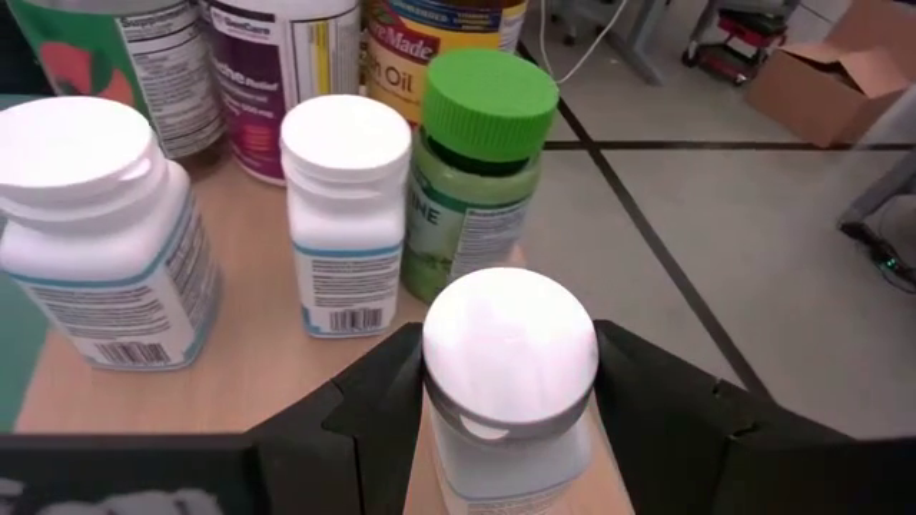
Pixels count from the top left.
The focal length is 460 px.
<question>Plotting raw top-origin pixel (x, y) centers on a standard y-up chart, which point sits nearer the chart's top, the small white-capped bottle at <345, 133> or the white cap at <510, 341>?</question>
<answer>the white cap</answer>
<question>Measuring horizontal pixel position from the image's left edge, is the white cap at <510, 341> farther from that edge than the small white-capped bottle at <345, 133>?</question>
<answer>yes</answer>
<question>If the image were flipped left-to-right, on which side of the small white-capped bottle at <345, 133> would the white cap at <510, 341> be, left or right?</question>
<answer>left</answer>
